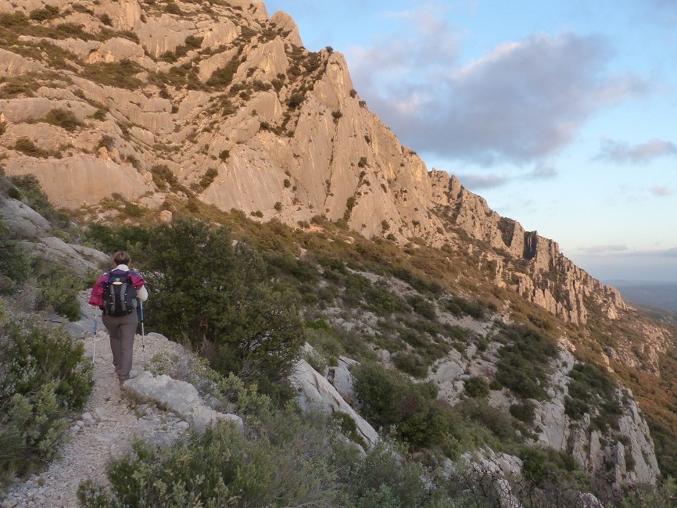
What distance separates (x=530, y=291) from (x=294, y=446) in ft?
169

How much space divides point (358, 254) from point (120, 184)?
1863 cm

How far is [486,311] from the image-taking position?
30898 mm

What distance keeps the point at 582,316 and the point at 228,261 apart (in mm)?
62118

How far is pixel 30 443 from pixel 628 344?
72.1 metres

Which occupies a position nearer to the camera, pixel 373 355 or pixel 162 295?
pixel 162 295

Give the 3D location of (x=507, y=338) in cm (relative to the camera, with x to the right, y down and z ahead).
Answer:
(1310, 647, 2777)

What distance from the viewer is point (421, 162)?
65.6 meters

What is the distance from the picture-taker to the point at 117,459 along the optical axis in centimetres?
377

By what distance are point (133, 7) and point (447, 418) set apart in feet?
149

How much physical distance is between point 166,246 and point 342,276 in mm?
18452

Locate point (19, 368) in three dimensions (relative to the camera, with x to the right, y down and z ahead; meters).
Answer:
(-3.66, 1.31, 4.47)

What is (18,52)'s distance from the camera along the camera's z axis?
27141mm

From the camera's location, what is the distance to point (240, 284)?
8.46 m

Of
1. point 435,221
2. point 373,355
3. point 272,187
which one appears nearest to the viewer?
point 373,355

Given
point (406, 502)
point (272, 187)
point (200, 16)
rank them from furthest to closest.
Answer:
point (200, 16) > point (272, 187) > point (406, 502)

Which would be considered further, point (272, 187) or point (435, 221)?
point (435, 221)

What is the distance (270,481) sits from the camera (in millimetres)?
3532

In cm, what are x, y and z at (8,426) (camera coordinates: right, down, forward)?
(-307, 160, 364)

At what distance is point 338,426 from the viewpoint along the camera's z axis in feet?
24.4

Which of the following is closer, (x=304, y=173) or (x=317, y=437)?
(x=317, y=437)

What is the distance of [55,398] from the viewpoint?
4.32m

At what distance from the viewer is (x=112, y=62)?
113ft
